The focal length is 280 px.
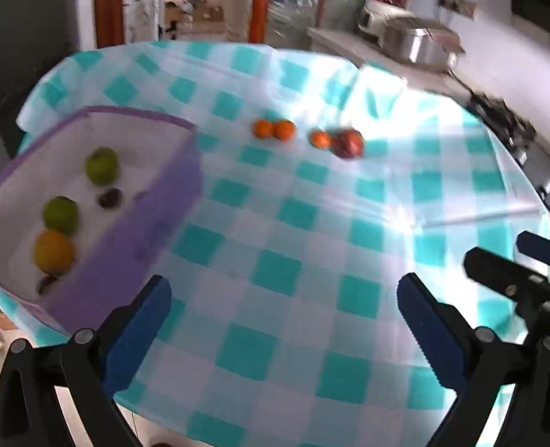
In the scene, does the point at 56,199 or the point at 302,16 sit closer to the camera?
the point at 56,199

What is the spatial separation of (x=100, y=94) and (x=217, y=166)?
278 millimetres

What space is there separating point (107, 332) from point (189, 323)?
0.239 m

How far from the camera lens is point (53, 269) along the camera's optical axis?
26.3 cm

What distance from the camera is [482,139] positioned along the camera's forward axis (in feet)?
1.357

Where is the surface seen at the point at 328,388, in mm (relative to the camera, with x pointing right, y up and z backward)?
(56, -182, -260)

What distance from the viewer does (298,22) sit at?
145.0 cm

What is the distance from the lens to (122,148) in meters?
0.422

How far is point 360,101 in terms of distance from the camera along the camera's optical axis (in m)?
0.516

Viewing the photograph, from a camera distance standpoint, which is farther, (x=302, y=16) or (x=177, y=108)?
(x=302, y=16)

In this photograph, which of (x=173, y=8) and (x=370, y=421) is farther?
(x=173, y=8)

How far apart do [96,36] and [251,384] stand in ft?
4.464

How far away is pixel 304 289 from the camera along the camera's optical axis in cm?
34.1

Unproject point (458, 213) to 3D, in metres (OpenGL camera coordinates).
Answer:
(0.288, 0.010, -0.367)

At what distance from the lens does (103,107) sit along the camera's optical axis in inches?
14.54

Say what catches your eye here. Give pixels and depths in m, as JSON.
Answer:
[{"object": "purple-rimmed white bin", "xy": [160, 200], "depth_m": 0.298}, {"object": "dark red fruit", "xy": [348, 143], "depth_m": 0.503}, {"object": "orange fruit", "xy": [52, 249], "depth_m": 0.262}, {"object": "teal-and-white checked cloth", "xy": [308, 219], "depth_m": 0.421}]

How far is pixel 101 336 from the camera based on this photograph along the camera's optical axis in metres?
0.069

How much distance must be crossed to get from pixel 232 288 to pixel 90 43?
1.263 meters
